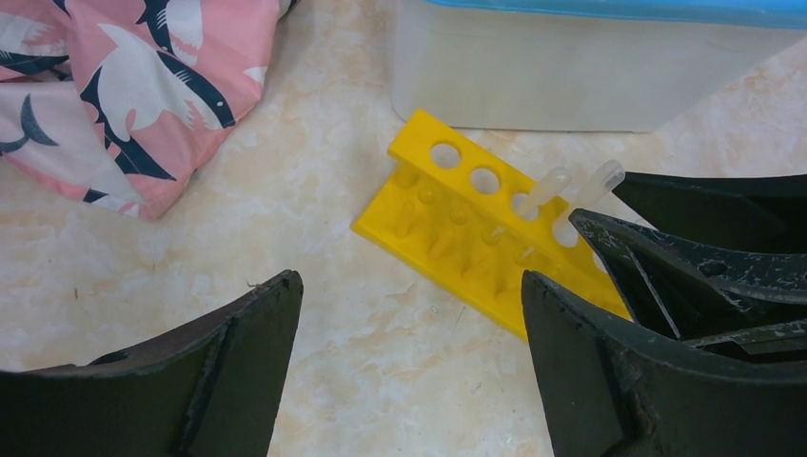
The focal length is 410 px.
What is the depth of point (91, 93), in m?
0.294
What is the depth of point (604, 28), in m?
0.250
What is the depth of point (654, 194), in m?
0.212
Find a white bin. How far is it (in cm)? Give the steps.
Pixel: (570, 66)
Edges: (392, 66), (754, 66)
Apparent size = 754 - 392 = 362 px
Physical size ≈ 27.3 cm
Distance = focal length · physical size / apparent size = 410 · 27.3 / 362 = 30.9 cm
